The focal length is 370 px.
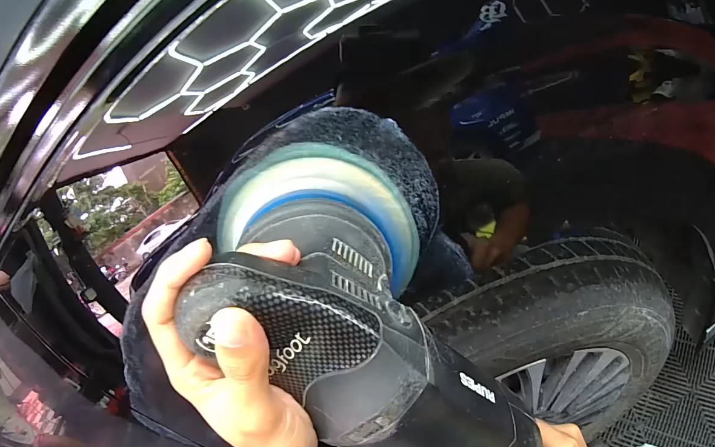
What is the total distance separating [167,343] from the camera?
14.3 centimetres

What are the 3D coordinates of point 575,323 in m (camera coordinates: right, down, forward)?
(0.271, 0.110, 0.385)

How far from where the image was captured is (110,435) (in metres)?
1.50

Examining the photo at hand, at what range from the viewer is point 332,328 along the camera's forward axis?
15.2cm

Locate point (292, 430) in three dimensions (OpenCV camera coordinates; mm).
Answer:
(-27, 94, 149)

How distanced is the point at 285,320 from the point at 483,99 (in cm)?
48.9

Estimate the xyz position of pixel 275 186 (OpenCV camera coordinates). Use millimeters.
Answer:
(-50, -23, 227)

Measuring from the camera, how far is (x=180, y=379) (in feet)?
0.48

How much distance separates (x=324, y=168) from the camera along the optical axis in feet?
0.75

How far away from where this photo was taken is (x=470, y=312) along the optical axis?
16.36 inches

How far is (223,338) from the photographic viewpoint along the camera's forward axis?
12.4 cm

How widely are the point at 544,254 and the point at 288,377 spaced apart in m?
0.38

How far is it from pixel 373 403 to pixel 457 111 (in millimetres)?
457

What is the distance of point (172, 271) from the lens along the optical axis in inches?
5.39

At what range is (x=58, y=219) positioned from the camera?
3.190ft
